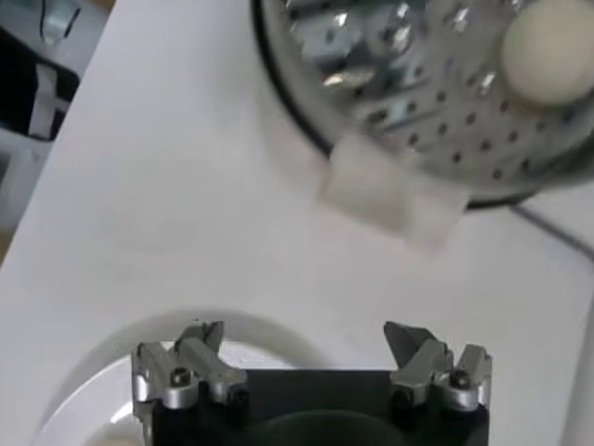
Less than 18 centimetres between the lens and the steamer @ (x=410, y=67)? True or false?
False.
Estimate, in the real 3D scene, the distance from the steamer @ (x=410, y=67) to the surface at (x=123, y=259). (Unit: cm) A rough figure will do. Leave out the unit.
31
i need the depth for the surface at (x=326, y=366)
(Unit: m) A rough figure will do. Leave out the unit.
0.43
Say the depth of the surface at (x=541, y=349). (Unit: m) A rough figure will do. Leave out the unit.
0.46
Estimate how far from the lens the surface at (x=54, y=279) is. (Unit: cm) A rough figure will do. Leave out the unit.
40
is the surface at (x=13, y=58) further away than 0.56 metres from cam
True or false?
True.
